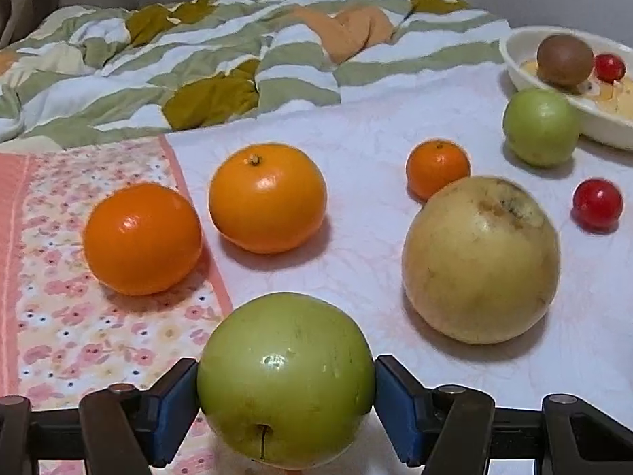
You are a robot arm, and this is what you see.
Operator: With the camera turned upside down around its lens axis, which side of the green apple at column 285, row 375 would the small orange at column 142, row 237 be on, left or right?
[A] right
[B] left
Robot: [A]
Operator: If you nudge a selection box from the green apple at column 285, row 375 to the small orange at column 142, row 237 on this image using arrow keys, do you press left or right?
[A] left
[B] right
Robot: [A]
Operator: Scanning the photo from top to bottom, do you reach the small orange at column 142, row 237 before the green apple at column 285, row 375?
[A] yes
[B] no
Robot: [A]
